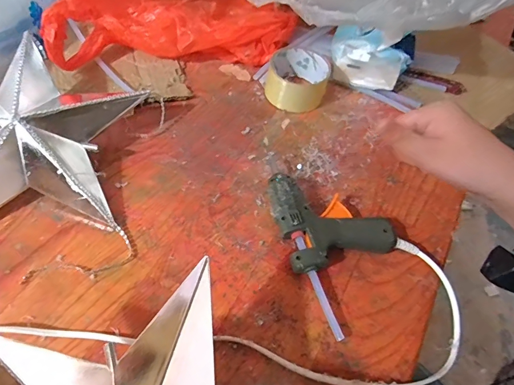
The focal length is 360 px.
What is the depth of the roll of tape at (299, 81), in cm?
47.7
